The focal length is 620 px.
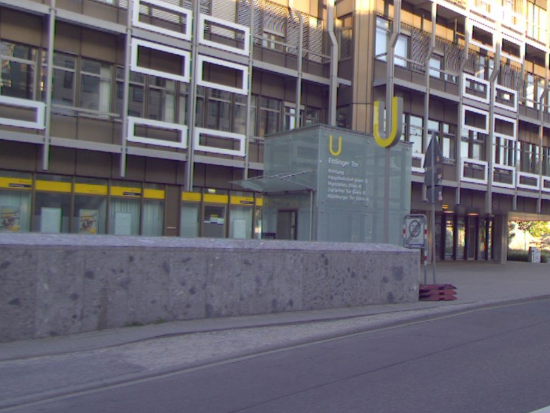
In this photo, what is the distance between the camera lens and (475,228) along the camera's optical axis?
4328cm

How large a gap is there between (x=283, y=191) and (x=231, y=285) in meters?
7.61

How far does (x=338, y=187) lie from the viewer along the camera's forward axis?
1676 cm

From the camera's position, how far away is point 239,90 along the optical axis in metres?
25.4

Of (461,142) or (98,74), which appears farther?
(461,142)

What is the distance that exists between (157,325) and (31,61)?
15.8 metres

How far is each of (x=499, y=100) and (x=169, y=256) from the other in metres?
26.7

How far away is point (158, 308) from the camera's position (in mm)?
9562

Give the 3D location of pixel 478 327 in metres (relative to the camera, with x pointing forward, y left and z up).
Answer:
(8.84, -3.01, -1.72)

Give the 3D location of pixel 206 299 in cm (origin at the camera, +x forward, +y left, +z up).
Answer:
(994, 103, -140)

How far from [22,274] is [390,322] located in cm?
512

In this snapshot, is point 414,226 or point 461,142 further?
point 461,142

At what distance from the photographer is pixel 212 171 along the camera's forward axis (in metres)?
26.0

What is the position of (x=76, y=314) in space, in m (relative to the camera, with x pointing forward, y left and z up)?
(8.97, 2.68, -1.43)

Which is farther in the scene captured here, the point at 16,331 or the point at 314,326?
the point at 314,326

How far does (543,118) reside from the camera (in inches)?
1354

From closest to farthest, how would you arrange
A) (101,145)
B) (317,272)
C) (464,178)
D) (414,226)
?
(317,272), (414,226), (101,145), (464,178)

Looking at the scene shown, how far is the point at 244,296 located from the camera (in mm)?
10312

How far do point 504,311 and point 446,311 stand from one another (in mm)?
1097

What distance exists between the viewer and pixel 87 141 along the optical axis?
22.0m

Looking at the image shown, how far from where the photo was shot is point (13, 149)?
21664 millimetres

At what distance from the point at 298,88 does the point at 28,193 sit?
12284 millimetres

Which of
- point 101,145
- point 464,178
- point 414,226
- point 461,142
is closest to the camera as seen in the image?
point 414,226
